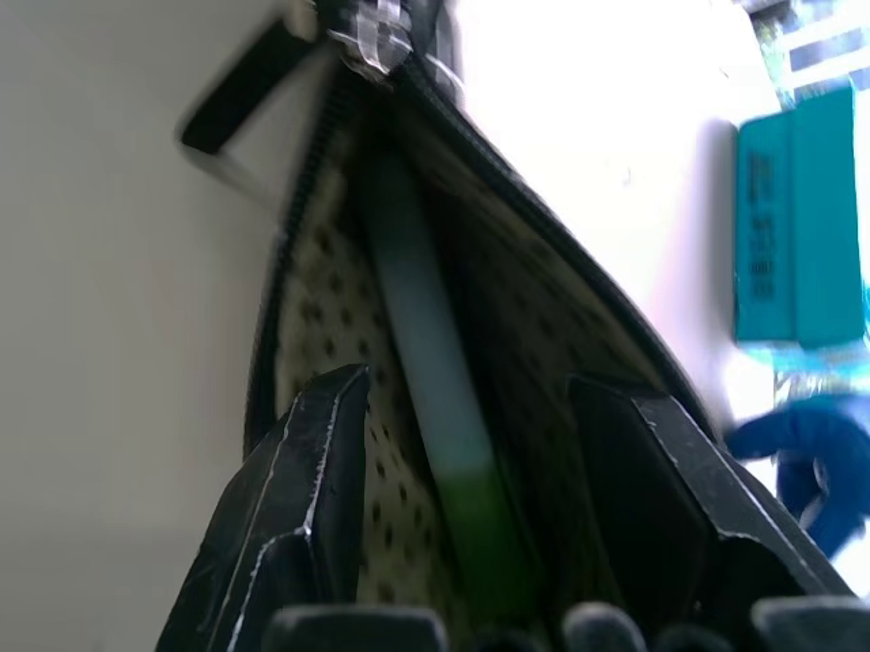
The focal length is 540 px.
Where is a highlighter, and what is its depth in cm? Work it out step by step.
Location: (449, 448)
Edge pixels: (411, 394), (470, 377)
Apparent span = sqrt((470 - 411)^2 + (394 - 377)^2) = 61 px
True span ≈ 1.6 cm
Distance from the camera = focal length * true span / apparent span = 540 * 1.6 / 61 = 14.2 cm
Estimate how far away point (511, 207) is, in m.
0.088
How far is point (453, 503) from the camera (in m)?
0.132
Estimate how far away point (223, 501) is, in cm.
6.2
